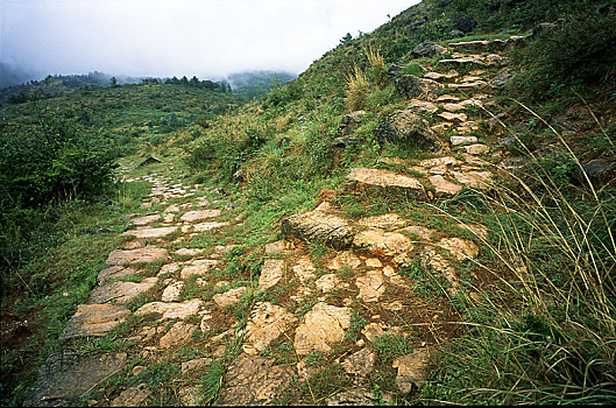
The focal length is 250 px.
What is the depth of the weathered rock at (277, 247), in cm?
255.5
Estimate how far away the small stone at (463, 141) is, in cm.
340.2
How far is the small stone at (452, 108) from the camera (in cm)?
415.6
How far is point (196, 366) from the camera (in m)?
1.465
